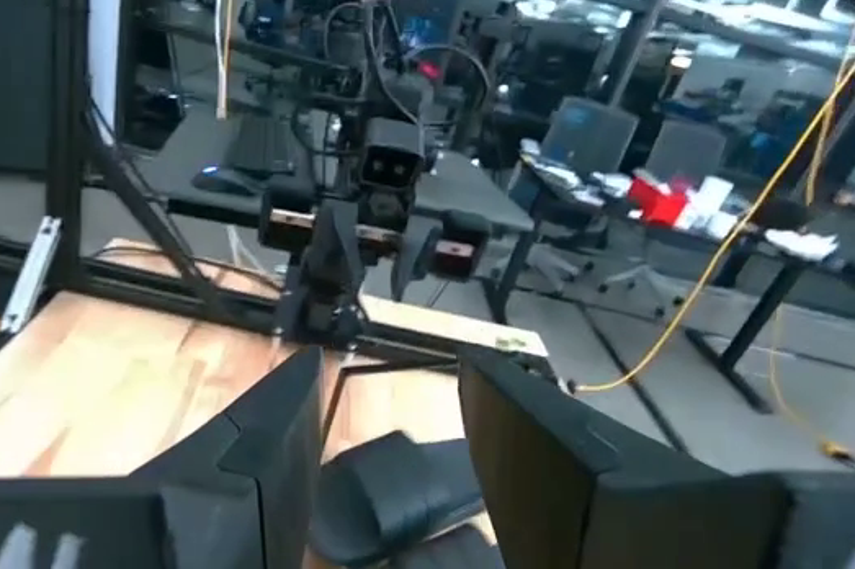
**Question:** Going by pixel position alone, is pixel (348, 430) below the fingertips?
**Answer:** yes

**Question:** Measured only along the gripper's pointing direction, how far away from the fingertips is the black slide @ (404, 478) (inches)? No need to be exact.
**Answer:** 10

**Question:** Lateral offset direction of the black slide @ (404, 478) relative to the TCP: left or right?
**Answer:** right

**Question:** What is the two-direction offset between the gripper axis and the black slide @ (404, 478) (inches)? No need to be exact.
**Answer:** 1 right, 10 down

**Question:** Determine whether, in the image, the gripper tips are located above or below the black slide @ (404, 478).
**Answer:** above

